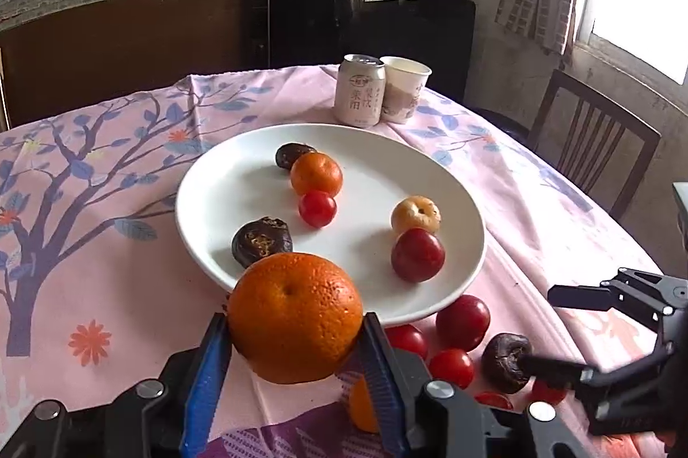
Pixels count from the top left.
**Poking the white plate located at x=236, y=185 so it moves away from the image's vertical centre line: left or right side?
A) right
B) left**
A) right

**If you counted objects on each side of the photo's vertical midline, which side's count, right or left, would leave out the white plate located at x=236, y=185?
A) left
B) right**
B) right

